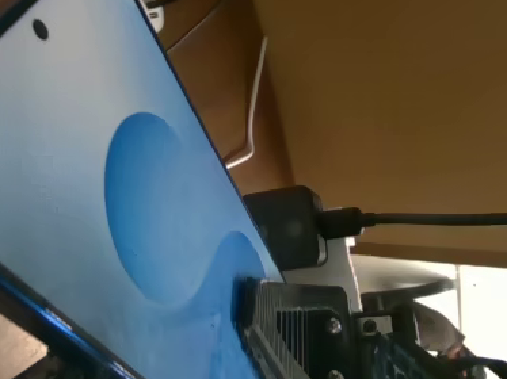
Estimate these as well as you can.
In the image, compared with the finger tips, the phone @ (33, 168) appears higher.
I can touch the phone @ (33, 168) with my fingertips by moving 1.3 inches to the left, 1.8 inches up and 0.3 inches back.
